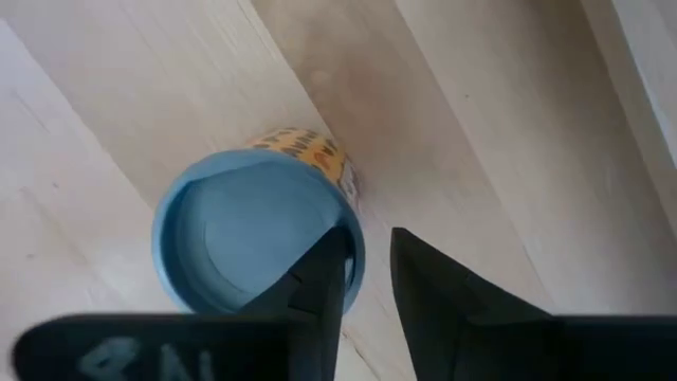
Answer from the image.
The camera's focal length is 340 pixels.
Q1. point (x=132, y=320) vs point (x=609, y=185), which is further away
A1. point (x=609, y=185)

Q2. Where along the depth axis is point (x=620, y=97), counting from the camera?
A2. 0.126 metres

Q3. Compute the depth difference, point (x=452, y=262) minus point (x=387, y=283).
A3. -0.076 metres

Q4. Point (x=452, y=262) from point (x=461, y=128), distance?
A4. 0.071 metres

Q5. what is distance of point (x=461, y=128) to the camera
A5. 0.134 metres

